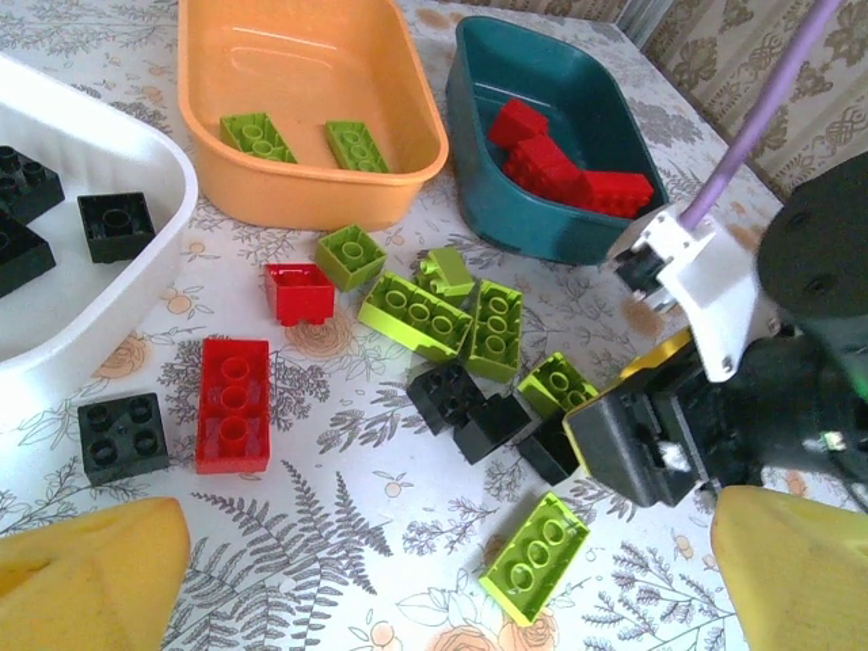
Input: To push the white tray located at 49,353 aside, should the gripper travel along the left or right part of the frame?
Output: Left.
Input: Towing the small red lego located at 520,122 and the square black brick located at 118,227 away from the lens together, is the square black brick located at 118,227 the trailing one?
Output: Yes.
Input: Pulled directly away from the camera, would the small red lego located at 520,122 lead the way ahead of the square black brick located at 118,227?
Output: Yes.
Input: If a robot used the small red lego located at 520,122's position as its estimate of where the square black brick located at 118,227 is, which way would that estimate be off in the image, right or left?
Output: Right.
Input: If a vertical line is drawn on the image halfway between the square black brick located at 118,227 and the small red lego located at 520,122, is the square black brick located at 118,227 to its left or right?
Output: Left.
